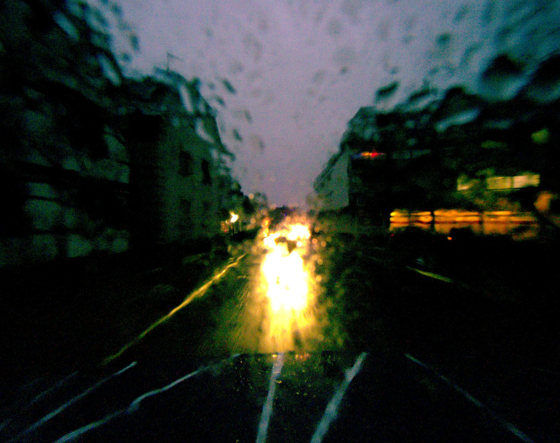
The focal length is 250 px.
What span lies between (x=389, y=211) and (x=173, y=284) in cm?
2237

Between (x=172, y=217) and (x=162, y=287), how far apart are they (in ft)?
16.7

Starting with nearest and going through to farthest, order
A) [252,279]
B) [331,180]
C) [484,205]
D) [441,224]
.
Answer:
[252,279]
[441,224]
[484,205]
[331,180]

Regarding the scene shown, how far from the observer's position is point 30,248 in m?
5.71

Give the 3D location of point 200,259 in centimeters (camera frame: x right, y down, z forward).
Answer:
(-397, 190, 1233)

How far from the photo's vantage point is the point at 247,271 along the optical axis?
972 cm

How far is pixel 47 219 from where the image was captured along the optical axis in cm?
616

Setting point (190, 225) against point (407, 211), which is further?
point (407, 211)

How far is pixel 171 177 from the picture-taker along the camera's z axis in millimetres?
11244

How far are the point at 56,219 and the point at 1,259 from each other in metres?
1.46

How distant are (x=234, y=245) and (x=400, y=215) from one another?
1663 centimetres

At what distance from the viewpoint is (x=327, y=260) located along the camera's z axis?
12.2 m

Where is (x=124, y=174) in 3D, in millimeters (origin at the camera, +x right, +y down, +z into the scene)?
(-5414, -1635, 8671)

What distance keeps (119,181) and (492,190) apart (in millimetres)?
26219

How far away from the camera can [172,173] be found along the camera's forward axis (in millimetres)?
11311

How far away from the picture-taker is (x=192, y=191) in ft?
43.4

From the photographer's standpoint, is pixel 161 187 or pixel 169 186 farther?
pixel 169 186

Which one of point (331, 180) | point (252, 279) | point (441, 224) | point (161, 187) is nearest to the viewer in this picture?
point (252, 279)

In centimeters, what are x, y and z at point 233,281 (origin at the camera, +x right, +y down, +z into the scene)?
(-151, 196, 805)

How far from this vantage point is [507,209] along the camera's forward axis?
21.6 meters

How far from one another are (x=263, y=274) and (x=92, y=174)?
6131mm

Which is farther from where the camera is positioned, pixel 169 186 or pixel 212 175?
pixel 212 175

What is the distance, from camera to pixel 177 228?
11.7 m
